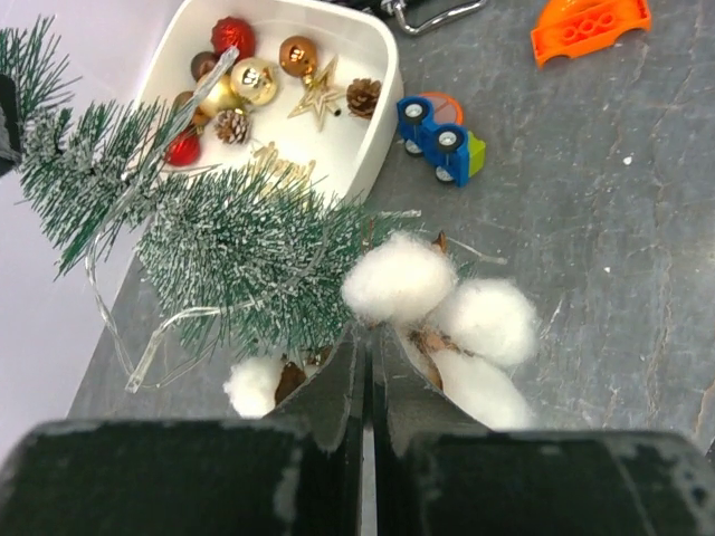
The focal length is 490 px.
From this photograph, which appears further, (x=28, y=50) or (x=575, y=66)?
(x=575, y=66)

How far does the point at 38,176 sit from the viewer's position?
0.610 ft

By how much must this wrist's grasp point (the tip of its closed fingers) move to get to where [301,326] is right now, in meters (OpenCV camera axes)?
(-0.032, 0.010, 0.094)

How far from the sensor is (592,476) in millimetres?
30

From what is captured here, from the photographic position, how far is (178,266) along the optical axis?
20.5 centimetres

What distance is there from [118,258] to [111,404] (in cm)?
20.9

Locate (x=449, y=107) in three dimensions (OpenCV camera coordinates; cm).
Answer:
(9.0, -15.6, 46.8)

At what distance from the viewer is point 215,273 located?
208 millimetres

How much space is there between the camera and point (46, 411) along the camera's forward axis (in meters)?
0.716

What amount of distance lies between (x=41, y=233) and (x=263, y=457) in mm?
702

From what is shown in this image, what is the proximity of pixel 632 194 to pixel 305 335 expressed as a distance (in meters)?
0.325

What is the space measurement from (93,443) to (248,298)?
0.609ft

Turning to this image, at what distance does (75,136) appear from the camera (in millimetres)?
187

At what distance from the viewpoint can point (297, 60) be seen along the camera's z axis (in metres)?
0.571

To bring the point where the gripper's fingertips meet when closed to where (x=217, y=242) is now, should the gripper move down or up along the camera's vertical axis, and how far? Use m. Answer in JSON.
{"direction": "up", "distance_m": 0.030}

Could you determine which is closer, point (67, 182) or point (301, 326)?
point (67, 182)

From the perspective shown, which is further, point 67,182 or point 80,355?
point 80,355

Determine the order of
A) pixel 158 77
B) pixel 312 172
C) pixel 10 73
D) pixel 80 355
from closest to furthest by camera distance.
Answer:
pixel 10 73
pixel 312 172
pixel 158 77
pixel 80 355

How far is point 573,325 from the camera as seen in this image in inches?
16.45

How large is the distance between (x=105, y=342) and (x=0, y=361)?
0.125 m

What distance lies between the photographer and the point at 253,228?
21.0 centimetres

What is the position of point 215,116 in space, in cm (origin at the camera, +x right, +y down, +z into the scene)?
(-18.2, -19.4, 62.7)

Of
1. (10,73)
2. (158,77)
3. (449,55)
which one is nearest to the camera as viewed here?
(10,73)

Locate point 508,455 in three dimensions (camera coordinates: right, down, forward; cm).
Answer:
(1.0, 1.2, 3.1)

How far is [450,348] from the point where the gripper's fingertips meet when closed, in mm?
28

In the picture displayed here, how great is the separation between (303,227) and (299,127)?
41.0cm

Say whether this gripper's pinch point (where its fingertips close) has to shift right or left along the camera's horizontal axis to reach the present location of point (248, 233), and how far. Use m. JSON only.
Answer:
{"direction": "left", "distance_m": 0.051}
